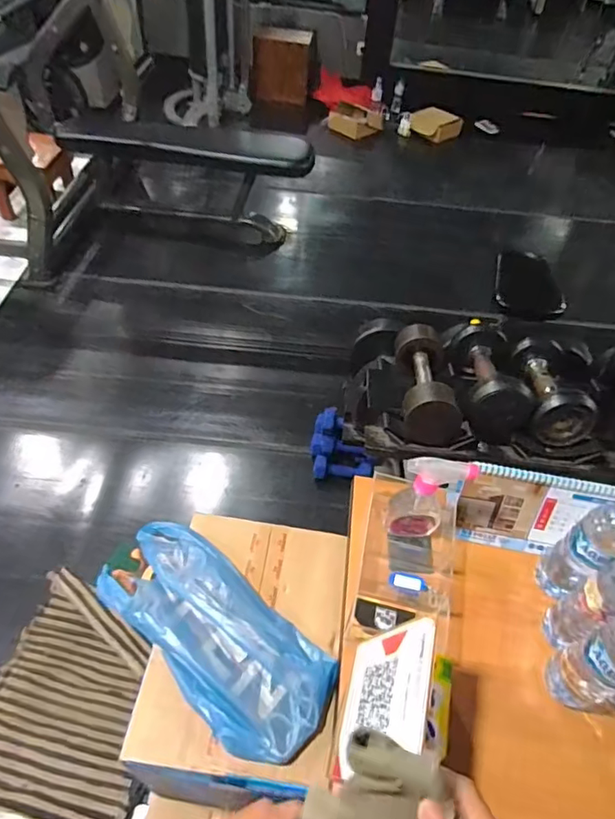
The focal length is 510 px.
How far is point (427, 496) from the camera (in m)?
0.73
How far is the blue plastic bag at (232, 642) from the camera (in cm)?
72.5
